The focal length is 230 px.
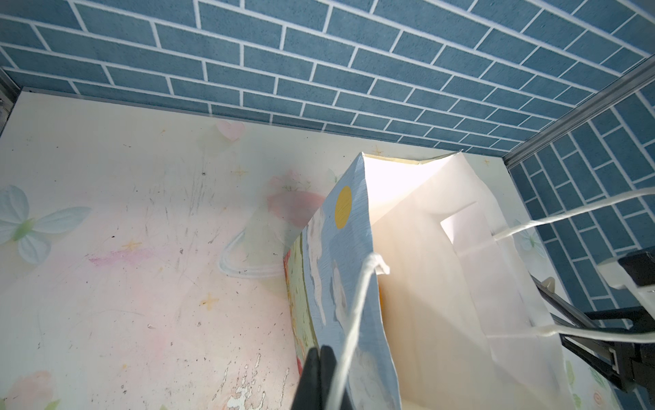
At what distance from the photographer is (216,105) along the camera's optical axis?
1.490ft

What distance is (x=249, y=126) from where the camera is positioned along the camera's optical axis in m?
0.48

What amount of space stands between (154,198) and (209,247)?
0.387 ft

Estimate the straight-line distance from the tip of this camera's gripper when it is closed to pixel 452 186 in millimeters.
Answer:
160

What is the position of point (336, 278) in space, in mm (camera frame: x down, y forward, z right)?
(39, 172, 12)

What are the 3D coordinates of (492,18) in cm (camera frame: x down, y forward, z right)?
(-31.4, 37.8, 28.4)

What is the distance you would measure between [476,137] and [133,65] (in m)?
0.79

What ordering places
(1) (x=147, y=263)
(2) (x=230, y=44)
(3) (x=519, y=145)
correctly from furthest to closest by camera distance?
1. (3) (x=519, y=145)
2. (2) (x=230, y=44)
3. (1) (x=147, y=263)

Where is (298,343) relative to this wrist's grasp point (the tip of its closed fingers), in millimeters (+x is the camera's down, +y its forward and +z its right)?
(105, 226, -28)

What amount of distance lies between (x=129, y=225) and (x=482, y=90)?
0.72 metres

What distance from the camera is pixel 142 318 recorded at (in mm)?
310

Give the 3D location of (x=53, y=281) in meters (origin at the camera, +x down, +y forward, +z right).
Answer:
(0.069, 0.298, -0.346)

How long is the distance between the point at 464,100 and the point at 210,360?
67.9 centimetres

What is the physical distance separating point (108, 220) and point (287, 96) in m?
0.36

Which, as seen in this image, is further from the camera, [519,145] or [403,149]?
[519,145]

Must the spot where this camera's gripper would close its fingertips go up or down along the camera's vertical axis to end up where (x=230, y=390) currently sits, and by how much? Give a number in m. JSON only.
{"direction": "down", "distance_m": 0.159}

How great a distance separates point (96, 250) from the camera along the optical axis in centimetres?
32.4

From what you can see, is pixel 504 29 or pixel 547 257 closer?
pixel 504 29

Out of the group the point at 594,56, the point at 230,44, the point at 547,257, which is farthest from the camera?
the point at 547,257

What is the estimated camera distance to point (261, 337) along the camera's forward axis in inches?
13.51

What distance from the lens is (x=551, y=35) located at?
1.365 feet

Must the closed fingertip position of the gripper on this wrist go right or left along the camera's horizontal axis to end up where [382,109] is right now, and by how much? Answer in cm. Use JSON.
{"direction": "right", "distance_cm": 14.3}

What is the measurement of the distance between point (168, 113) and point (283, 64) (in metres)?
0.24

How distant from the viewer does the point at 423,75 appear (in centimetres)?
45.4

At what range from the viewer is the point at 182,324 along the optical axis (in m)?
0.32

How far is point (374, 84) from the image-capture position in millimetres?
456

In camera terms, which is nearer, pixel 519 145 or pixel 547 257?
pixel 547 257
